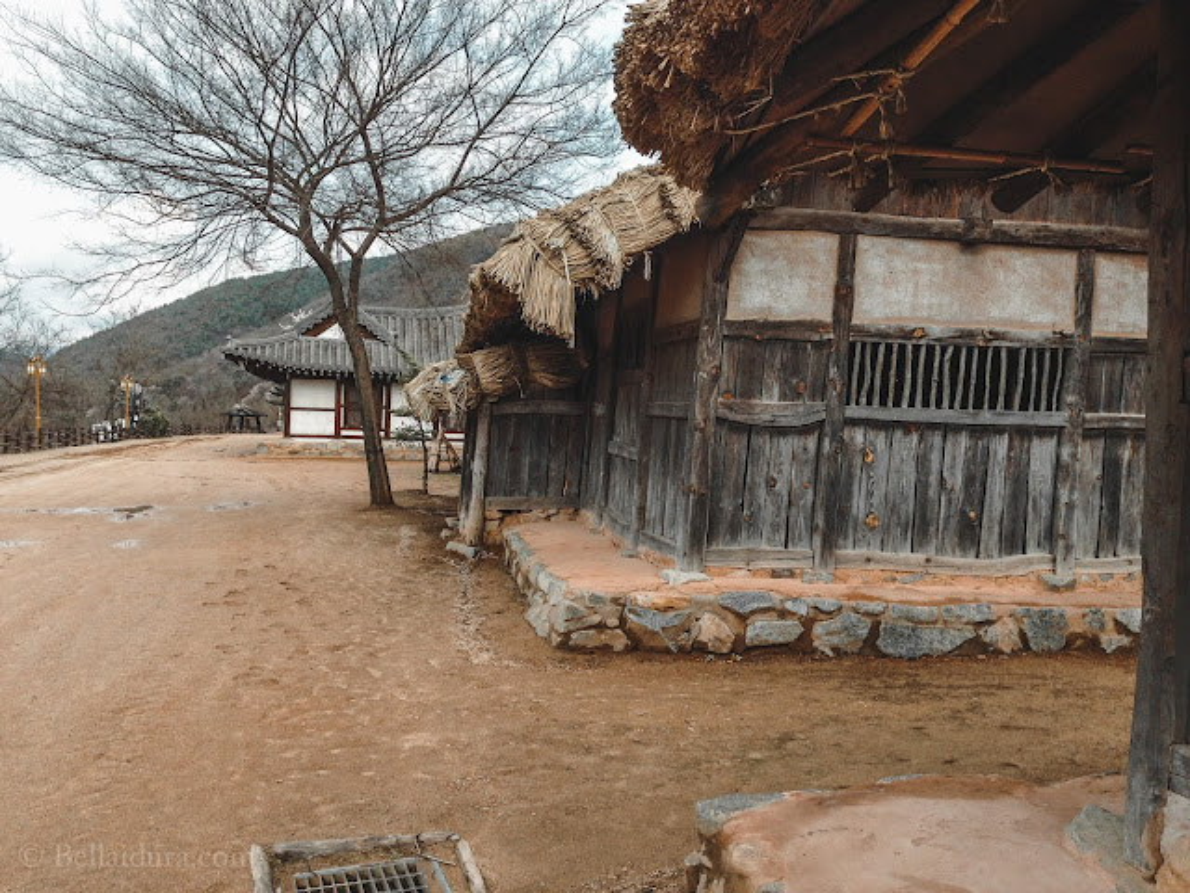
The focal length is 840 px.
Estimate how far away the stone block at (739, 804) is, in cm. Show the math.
Opposite edges: (699, 836), (783, 793)
Physical size ≈ 32.1 cm
Apparent size = √((783 − 699)² + (836 − 793)²) = 94 px
Distance = focal length × physical size ÷ apparent size = 840 × 32.1 ÷ 94 = 286.9 cm
